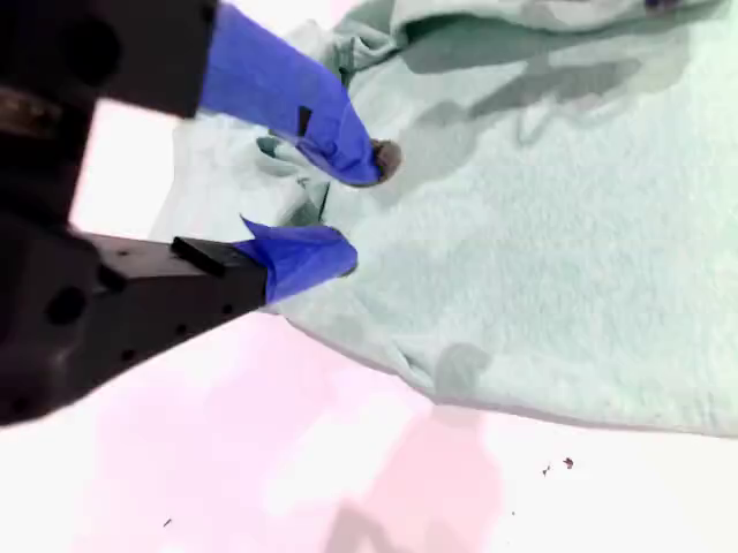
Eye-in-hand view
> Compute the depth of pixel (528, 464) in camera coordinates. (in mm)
125 mm.
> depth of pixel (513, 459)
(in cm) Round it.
13 cm.
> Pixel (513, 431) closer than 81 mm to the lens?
Nope.
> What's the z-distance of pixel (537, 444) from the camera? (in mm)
125 mm.
